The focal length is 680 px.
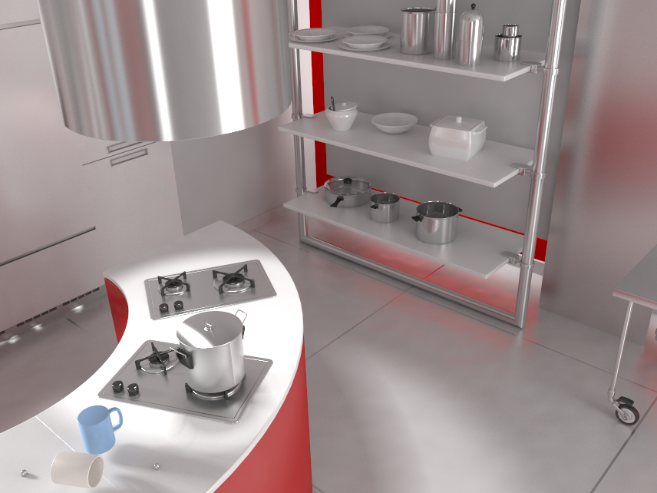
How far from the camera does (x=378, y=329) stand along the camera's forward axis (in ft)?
12.5

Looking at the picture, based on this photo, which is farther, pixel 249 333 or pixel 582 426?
pixel 582 426

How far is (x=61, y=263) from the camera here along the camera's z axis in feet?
12.8

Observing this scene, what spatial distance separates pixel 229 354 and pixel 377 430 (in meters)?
1.39

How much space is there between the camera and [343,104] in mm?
3987

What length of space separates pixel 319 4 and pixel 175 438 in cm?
362

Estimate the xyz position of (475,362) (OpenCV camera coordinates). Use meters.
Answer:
(0.76, 0.60, 3.53)

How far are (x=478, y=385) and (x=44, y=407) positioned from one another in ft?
6.99

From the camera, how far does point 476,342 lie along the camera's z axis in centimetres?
368

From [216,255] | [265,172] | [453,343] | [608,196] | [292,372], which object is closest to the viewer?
[292,372]

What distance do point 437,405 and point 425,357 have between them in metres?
0.38

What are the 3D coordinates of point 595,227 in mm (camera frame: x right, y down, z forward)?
(1392, -98, 3546)

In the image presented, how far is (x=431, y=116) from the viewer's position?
407 centimetres

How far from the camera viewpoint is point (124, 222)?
13.6 feet

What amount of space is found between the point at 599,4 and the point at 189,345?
8.12ft

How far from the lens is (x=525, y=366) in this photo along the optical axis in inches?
137

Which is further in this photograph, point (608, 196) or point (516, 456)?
point (608, 196)

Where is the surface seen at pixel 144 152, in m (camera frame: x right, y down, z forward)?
(-1.11, -0.57, 4.12)

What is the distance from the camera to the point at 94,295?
419 cm

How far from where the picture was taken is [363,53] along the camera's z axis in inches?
139

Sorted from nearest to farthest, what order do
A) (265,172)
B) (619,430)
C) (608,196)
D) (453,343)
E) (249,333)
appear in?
(249,333) < (619,430) < (608,196) < (453,343) < (265,172)

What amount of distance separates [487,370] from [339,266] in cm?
135

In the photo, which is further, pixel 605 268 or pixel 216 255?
pixel 605 268
